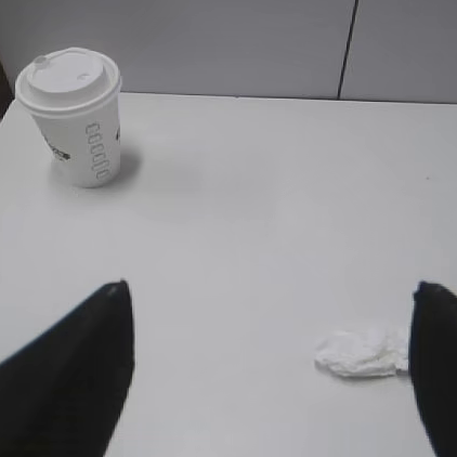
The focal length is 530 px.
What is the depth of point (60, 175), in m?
0.533
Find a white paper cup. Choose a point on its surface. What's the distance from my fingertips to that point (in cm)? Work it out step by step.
Where the fingertips would meet: at (271, 325), depth ≈ 12.0 cm
White paper cup: at (74, 116), depth ≈ 44.3 cm
Ahead = object depth − fingertip depth = 44.3 − 12.0 = 32.3 cm
Right of the fingertips ≈ -15.8 cm
Down from the fingertips ≈ -8.7 cm
Distance = √(ahead² + right² + down²) = √(32.3² + (-15.8)² + (-8.7)²) = 37.0 cm
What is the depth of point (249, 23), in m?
0.550
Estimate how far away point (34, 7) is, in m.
0.542
